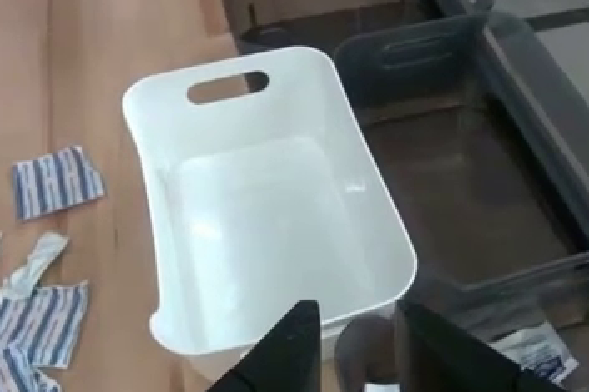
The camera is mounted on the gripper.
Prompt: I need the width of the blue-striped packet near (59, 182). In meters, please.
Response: Close to 0.062 m.

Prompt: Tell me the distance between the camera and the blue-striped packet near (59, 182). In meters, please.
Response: Maybe 0.409 m.

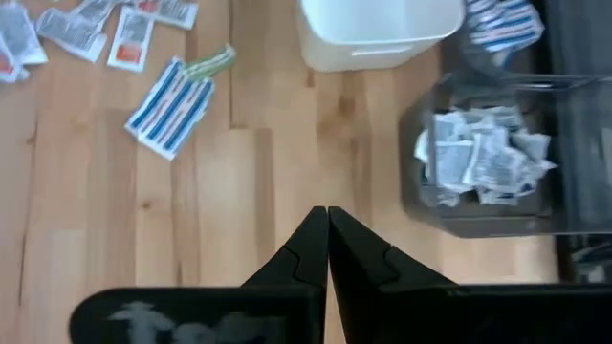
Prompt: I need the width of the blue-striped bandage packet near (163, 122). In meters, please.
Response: Close to 0.055 m.

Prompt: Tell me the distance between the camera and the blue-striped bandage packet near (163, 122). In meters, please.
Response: Maybe 0.302 m.

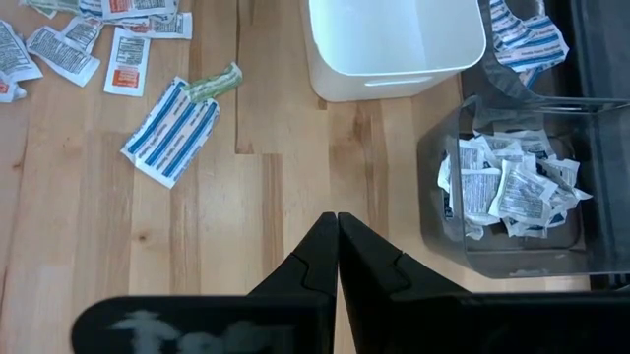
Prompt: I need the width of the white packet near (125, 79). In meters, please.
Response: Close to 0.033 m.

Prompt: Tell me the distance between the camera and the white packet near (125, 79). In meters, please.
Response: Maybe 0.290 m.

